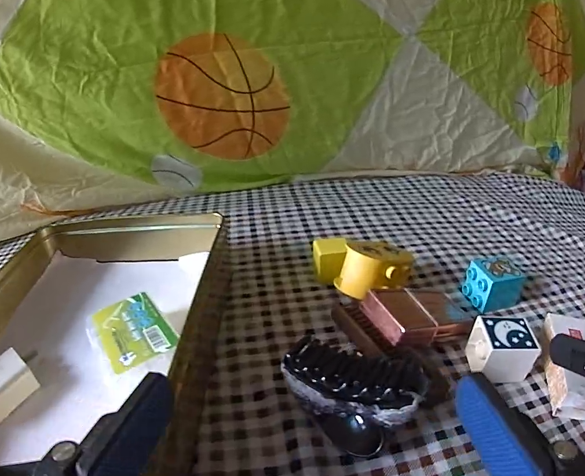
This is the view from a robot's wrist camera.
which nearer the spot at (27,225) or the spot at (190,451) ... The spot at (190,451)
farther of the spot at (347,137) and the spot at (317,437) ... The spot at (347,137)
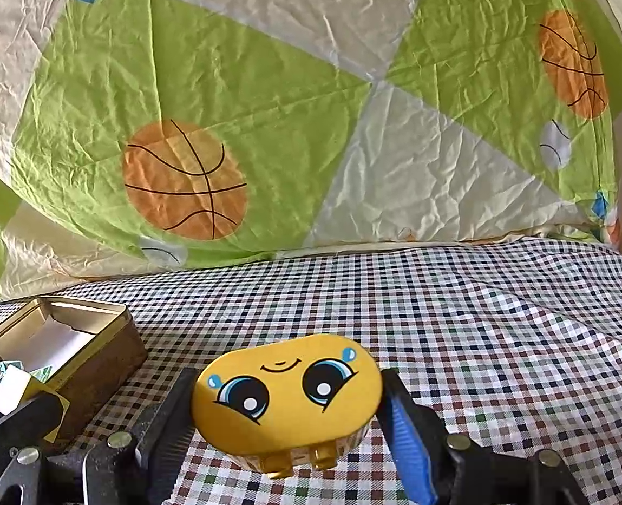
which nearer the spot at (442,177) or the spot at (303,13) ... The spot at (303,13)
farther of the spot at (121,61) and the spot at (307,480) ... The spot at (121,61)
